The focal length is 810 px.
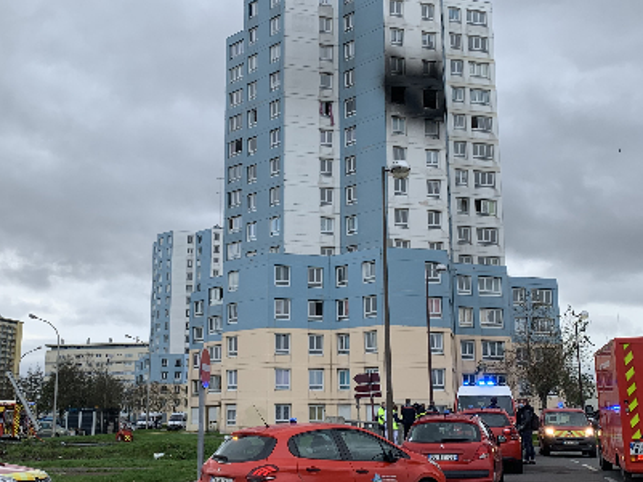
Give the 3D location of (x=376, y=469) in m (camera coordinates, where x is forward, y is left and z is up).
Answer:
(11.55, -0.77, -3.26)

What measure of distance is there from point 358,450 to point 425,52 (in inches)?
2260

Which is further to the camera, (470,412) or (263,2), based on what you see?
(263,2)

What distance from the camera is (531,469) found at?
75.1ft

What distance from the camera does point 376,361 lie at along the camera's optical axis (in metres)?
58.2

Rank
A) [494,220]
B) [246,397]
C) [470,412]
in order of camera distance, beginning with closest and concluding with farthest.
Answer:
[470,412]
[246,397]
[494,220]

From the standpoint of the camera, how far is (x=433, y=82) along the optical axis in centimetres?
6508

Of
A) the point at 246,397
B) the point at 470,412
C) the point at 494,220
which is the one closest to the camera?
the point at 470,412

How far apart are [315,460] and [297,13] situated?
5999cm

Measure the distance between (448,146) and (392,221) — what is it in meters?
10.6

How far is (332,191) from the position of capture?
64869mm

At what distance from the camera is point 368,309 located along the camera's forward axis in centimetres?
5976

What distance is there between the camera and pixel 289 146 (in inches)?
2528

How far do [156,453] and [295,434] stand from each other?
1866 cm

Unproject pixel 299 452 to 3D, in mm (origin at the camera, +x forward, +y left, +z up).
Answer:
(10759, 302, -2825)

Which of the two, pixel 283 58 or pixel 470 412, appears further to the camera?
pixel 283 58

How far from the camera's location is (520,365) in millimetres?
58883

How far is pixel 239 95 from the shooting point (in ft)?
230

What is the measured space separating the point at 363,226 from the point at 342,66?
13691 millimetres

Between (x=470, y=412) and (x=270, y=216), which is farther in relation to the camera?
(x=270, y=216)

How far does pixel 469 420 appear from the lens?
51.8ft

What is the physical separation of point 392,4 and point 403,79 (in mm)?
6158

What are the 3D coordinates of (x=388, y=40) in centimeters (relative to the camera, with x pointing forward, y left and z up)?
(6448, -526, 1579)
